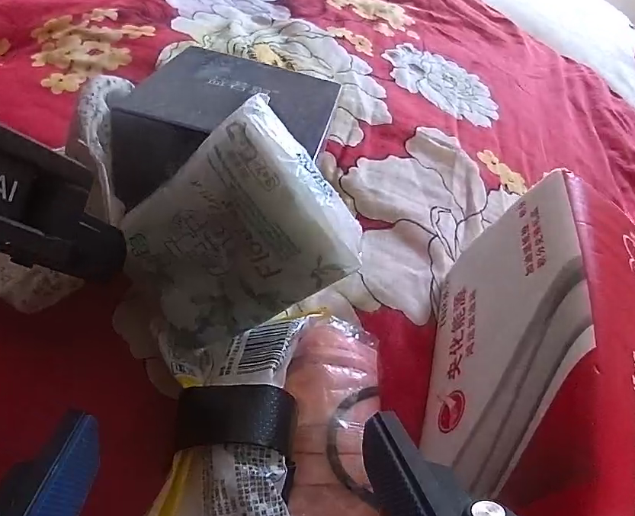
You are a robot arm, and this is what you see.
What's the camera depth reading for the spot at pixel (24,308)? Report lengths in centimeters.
about 13.8 cm
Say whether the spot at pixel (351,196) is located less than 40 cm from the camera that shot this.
yes
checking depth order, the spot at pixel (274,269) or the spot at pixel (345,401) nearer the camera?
the spot at pixel (274,269)
